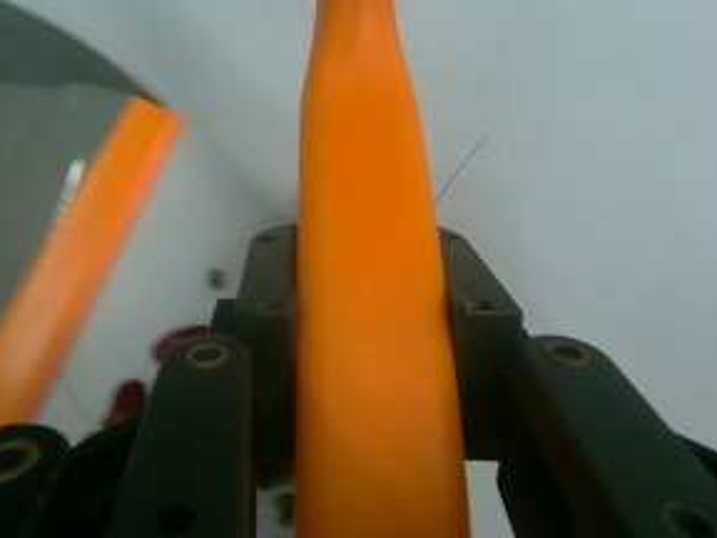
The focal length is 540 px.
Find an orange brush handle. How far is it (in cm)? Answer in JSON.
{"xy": [377, 439], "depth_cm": 7.2}
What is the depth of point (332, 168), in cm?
9.3
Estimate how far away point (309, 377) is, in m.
0.077
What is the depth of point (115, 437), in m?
0.068
